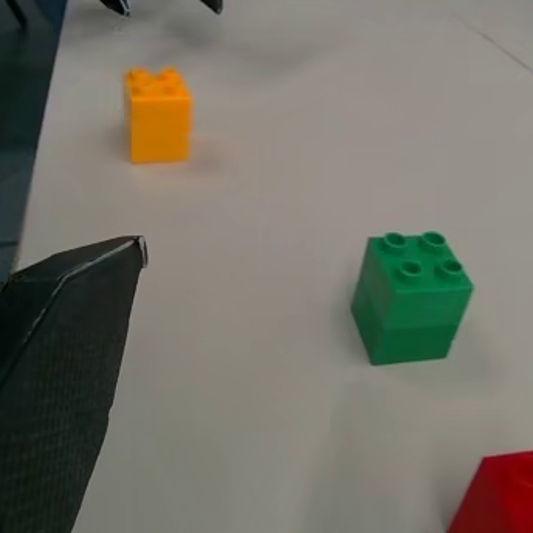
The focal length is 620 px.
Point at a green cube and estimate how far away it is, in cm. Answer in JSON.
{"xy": [414, 288], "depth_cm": 20.6}
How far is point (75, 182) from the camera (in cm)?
29.3
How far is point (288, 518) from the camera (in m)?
0.170
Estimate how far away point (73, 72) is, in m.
0.382
